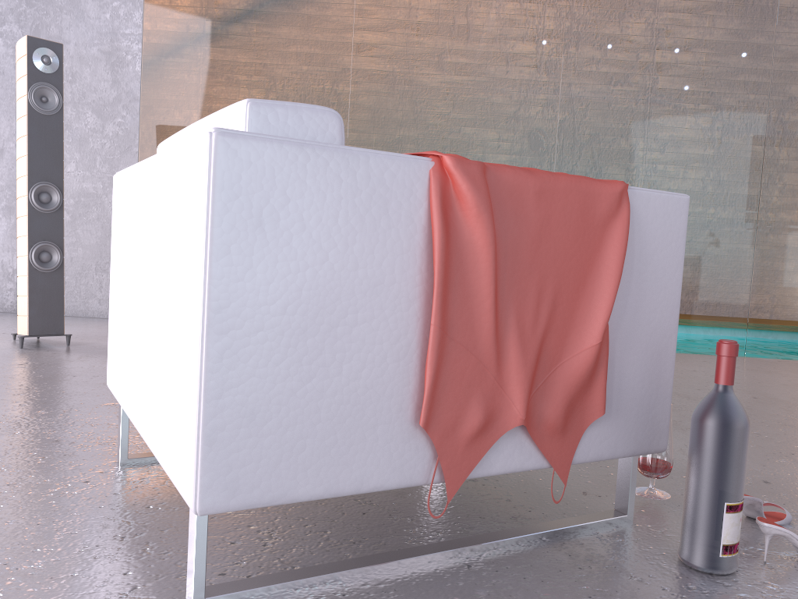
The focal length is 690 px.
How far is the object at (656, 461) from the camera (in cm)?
172.1
